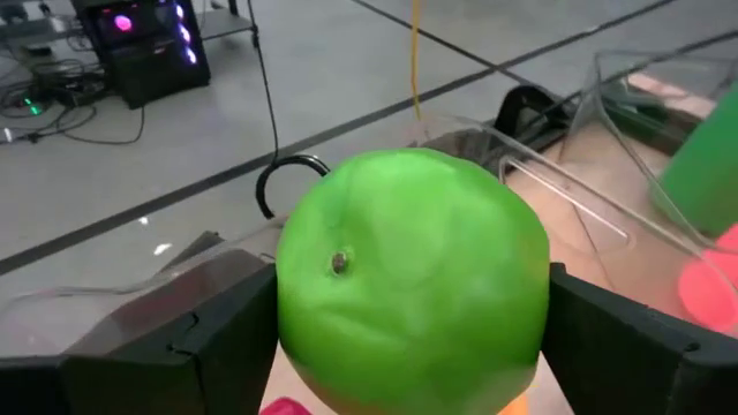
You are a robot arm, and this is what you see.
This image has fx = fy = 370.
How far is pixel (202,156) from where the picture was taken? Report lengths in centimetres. 162.7
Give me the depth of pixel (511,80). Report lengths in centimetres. 222.3
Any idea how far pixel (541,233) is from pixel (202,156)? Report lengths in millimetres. 1741
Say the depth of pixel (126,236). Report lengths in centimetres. 131.5
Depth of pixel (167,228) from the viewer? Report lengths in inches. 53.1
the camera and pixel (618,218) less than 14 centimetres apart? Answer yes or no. no
